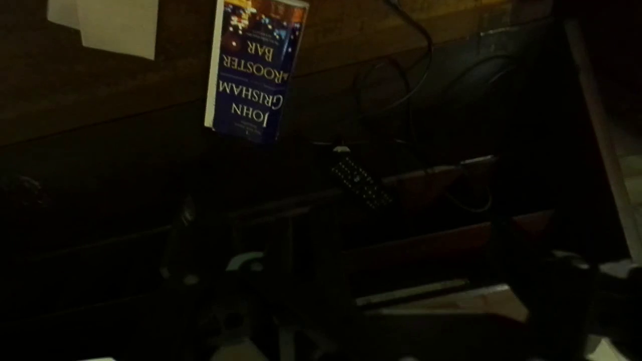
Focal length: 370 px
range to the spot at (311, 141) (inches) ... 24.0
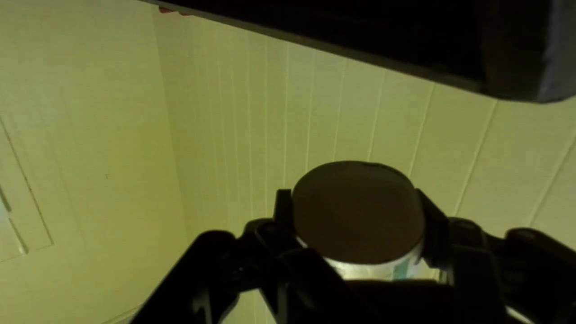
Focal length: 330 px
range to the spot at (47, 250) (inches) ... 54.9
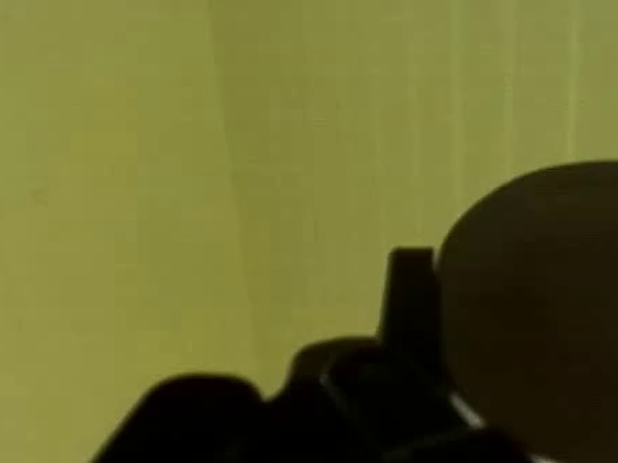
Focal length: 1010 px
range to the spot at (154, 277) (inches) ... 65.7
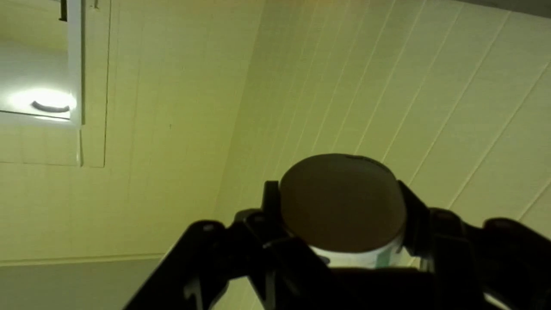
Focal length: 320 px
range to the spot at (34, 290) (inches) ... 58.8
